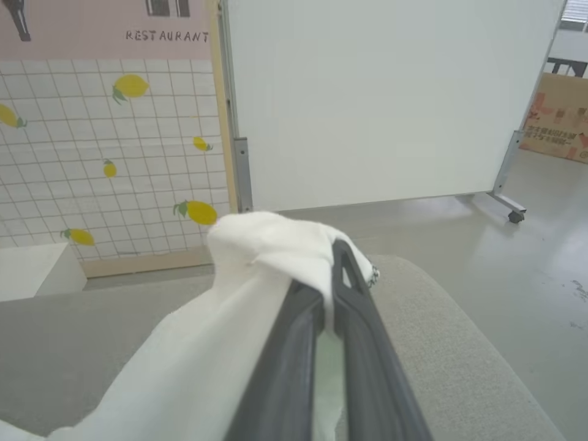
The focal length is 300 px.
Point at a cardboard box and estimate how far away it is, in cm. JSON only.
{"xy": [575, 116], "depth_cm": 192.4}
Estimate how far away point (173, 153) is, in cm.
78.8
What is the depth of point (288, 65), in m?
0.891
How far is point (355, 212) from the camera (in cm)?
136.7
